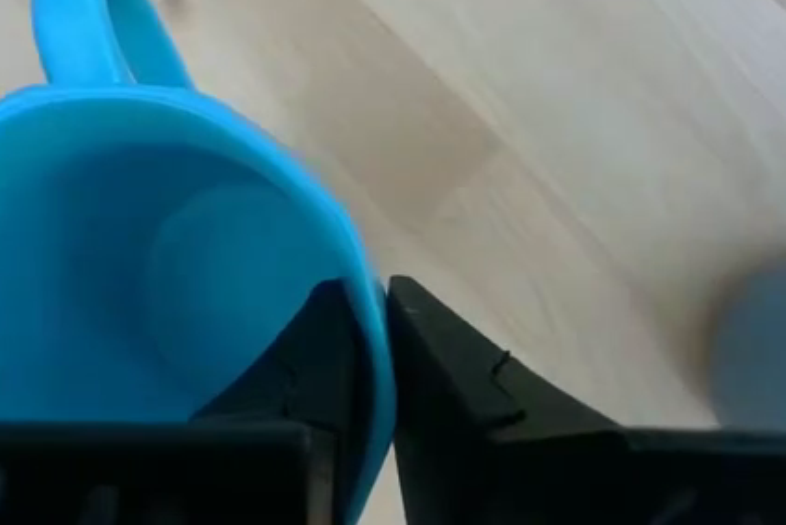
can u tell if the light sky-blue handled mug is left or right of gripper Left.
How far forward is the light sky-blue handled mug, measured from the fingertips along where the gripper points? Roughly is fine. 30 millimeters.
